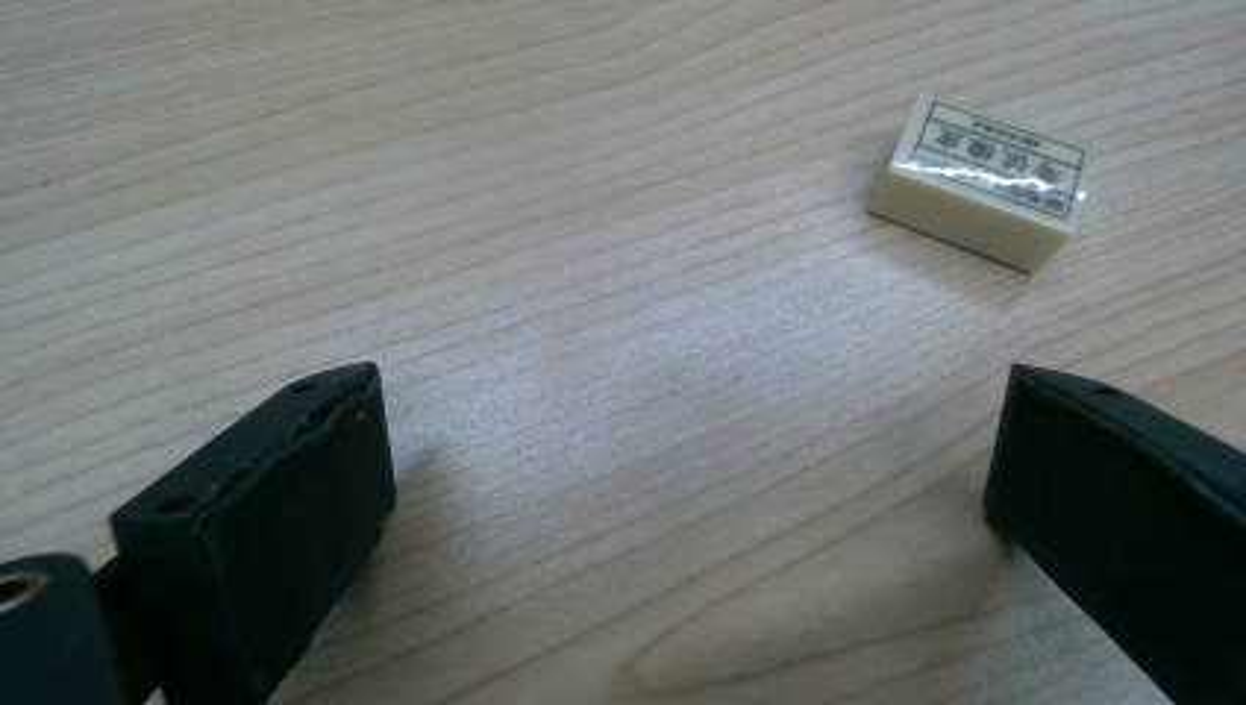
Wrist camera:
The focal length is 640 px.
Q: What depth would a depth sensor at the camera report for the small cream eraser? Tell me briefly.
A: 11.1cm from the camera.
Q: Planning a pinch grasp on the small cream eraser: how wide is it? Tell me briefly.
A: Best guess: 3.2cm.
